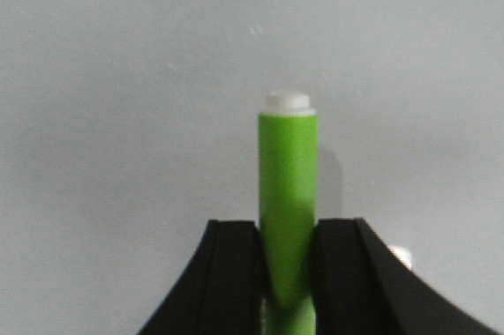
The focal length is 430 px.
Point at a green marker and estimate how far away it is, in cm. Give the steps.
Location: (287, 121)
Endpoints: (260, 224), (314, 224)
Apparent span = 314 - 260 = 54 px
Actual span ≈ 1.3 cm
Depth = focal length · actual span / apparent span = 430 · 1.3 / 54 = 10.4 cm
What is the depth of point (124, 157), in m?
0.142
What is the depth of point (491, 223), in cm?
14.4
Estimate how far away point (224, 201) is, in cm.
14.3
